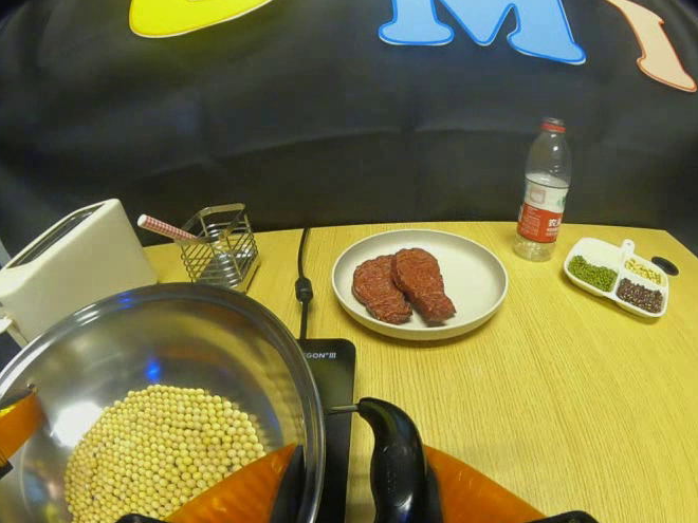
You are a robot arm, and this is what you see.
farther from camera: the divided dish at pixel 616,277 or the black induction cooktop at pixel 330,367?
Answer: divided dish
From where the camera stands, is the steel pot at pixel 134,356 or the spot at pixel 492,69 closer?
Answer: steel pot at pixel 134,356
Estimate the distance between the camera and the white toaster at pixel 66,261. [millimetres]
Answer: 262
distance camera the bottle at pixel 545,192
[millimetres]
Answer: 387
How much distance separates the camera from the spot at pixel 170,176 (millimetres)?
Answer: 526
